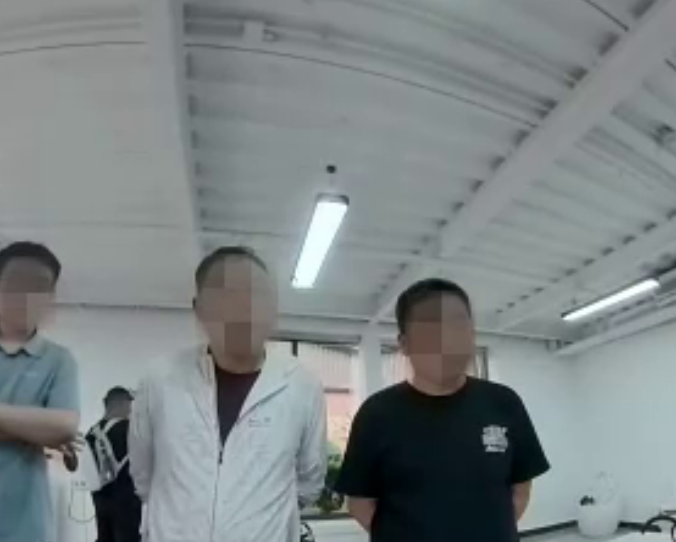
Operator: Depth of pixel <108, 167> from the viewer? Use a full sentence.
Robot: The image puts pixel <108, 167> at a depth of 205 centimetres.
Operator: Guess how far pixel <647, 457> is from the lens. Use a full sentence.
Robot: Pixel <647, 457> is at a depth of 302 centimetres.
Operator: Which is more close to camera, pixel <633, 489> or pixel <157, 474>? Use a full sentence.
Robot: Of pixel <633, 489> and pixel <157, 474>, the shallower in depth is pixel <157, 474>.
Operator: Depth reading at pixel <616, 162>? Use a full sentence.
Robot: The camera's distance to pixel <616, 162> comes out to 204 centimetres.
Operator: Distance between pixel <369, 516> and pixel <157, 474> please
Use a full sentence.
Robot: The Euclidean distance from pixel <369, 516> to pixel <157, 474> measures 53 centimetres.
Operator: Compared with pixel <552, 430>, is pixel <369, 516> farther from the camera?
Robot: No
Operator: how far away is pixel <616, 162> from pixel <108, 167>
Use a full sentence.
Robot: A string stretched from pixel <108, 167> to pixel <616, 162> would measure 303 centimetres.
